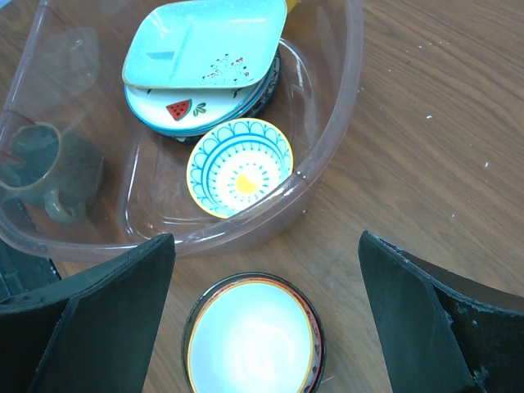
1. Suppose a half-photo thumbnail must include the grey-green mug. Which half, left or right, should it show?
left
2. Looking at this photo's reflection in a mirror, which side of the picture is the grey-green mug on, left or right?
right
